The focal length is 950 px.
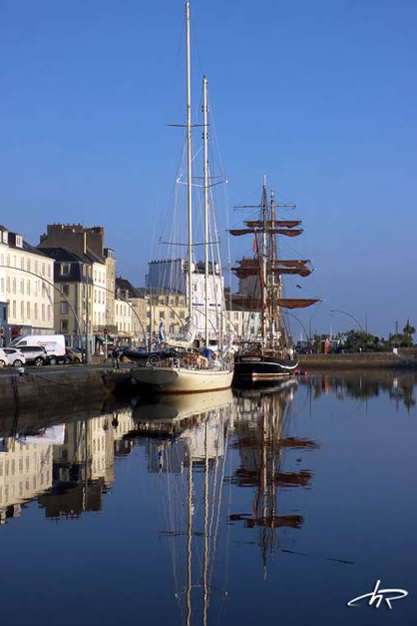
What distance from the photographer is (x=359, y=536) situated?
15.6 meters

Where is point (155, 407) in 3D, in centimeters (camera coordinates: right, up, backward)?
(-269, -478, -4773)

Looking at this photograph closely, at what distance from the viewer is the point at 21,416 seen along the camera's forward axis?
3964 cm

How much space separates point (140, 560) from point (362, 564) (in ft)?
10.7

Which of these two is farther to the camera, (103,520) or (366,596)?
(103,520)

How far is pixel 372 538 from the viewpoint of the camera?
50.7 feet

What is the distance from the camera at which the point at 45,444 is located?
2874 centimetres

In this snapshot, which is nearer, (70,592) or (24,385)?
(70,592)

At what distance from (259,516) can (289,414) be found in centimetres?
2691

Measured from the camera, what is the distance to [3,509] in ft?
57.8

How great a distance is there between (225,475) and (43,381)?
24537 millimetres

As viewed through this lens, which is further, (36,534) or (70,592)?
(36,534)

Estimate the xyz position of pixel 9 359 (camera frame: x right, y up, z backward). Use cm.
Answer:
(-1330, -314, -6337)

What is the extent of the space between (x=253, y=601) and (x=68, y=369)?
4651cm

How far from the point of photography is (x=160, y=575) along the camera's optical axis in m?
13.2

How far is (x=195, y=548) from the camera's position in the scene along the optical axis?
48.3 ft

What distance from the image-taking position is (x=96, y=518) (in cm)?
1706

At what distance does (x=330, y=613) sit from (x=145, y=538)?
15.5 feet

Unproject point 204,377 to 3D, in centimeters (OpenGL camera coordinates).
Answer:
(-26, -381, -5554)

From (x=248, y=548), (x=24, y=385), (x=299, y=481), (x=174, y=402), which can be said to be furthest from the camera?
(x=174, y=402)

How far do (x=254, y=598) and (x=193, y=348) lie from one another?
150ft

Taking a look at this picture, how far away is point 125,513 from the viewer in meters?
17.6

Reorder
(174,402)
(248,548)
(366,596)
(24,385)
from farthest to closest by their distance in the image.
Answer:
1. (174,402)
2. (24,385)
3. (248,548)
4. (366,596)
